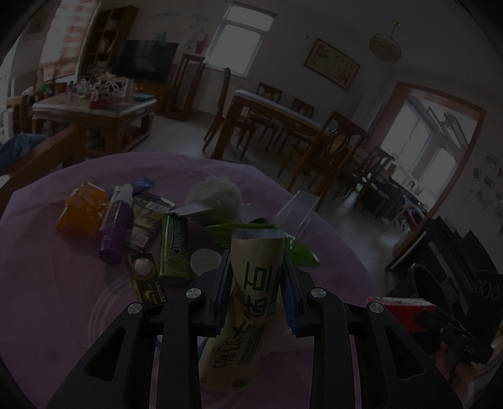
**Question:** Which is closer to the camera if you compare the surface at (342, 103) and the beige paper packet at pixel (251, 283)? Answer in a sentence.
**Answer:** The beige paper packet at pixel (251, 283) sits closer.

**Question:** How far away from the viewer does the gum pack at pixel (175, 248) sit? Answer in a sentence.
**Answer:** It's roughly 0.6 ft from the lens.

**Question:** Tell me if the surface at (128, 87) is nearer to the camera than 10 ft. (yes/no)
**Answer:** yes

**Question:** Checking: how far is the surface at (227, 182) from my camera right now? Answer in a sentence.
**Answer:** The surface at (227, 182) sits about 0.7 ft away.

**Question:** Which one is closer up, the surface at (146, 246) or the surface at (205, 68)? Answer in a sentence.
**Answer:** The surface at (146, 246) is closer.

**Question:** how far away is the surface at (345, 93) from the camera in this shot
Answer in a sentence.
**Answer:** It's about 9.2 ft away.

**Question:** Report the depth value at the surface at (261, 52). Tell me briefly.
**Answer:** Looks like 8.0 ft.

